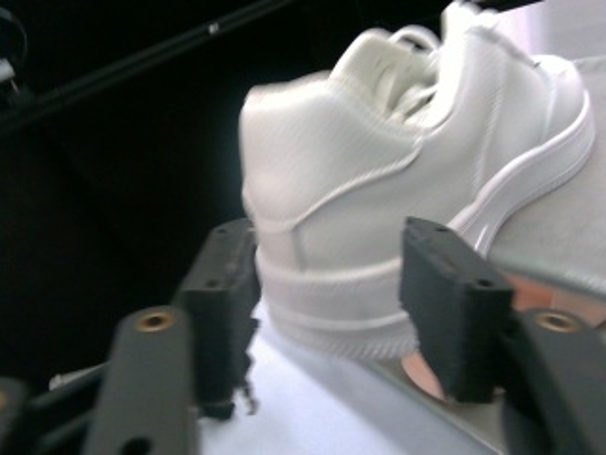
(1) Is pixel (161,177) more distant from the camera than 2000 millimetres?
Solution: No
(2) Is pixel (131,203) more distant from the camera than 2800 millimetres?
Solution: No
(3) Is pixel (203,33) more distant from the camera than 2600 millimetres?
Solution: No
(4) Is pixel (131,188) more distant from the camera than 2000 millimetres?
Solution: No
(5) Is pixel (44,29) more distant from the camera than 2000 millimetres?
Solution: No
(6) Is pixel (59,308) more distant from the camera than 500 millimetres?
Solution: Yes
